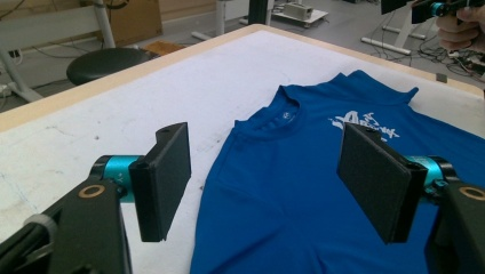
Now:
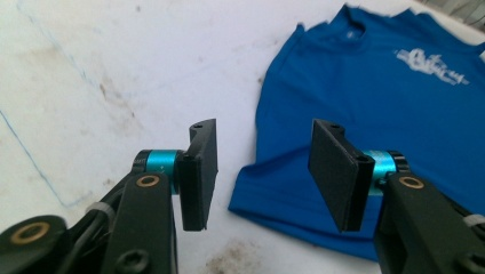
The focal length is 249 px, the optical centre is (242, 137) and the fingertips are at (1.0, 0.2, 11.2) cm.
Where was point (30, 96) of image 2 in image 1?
out of view
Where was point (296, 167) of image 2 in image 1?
out of view
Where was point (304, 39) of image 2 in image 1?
[241, 133]
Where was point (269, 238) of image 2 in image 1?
out of view
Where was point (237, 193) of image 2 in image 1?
out of view
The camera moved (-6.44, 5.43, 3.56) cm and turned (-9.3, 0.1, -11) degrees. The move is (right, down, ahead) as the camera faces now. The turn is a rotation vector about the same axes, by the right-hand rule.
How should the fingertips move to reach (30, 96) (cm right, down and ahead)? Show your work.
In image 1: out of view, so can't triangulate
Depth by eye: about 16.6 cm
Right of the camera: about -14.3 cm
Down from the camera: about -2.7 cm
Offset = (right, down, depth) - fingertips = (-14.3, -2.7, 16.6) - (1.0, 0.2, 11.2) = (-15.3, -2.9, 5.4) cm
Between the fingers? no
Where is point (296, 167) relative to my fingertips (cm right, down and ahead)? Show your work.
In image 1: out of view, so can't triangulate
Depth by eye: about 16.9 cm
Right of the camera = (x - centre x) * depth / focal length = (296 - 242) * 16.9 / 249 = 3.7 cm
Down from the camera = (y - centre y) * depth / focal length = (167 - 137) * 16.9 / 249 = 2.0 cm
Offset = (right, down, depth) - fingertips = (3.7, 2.0, 16.9) - (1.0, 0.2, 11.2) = (2.7, 1.8, 5.7) cm
Between the fingers? no
